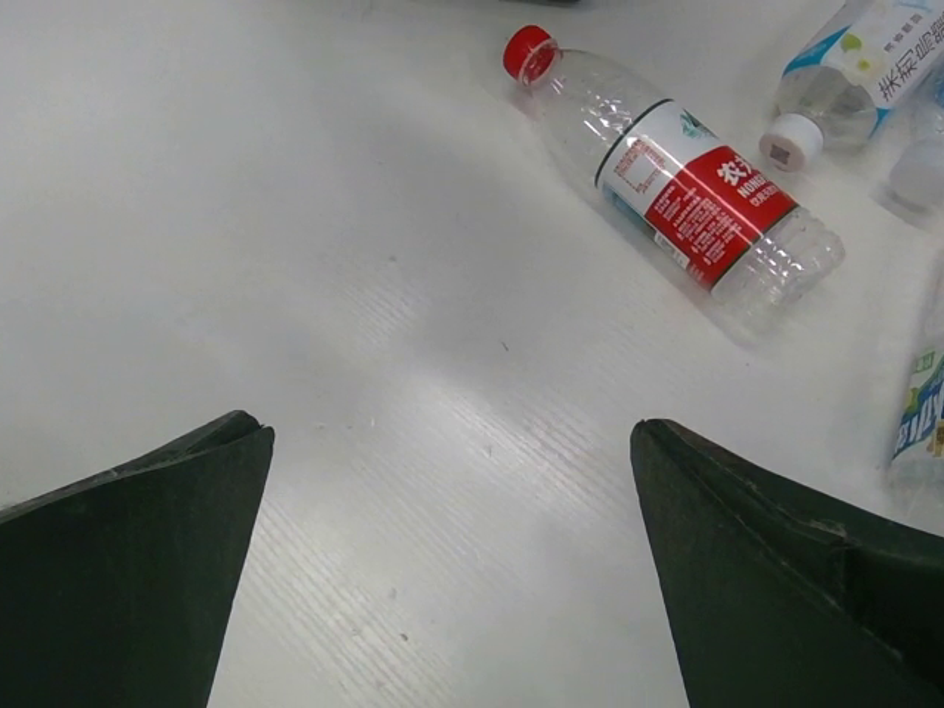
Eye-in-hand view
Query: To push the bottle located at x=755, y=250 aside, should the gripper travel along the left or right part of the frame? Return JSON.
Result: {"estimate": "right"}
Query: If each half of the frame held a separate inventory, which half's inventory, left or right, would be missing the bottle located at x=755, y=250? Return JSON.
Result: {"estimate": "left"}
